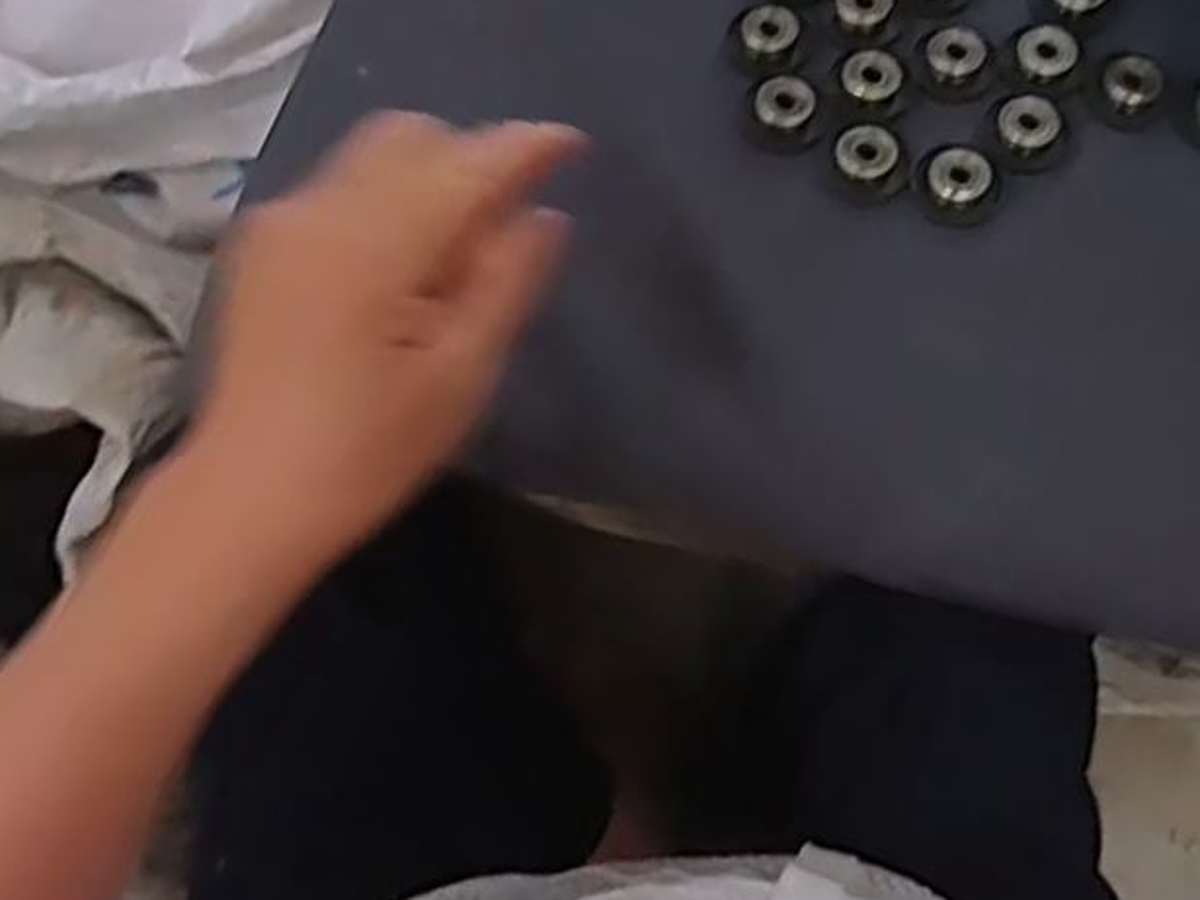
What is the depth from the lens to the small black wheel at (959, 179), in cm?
43.3
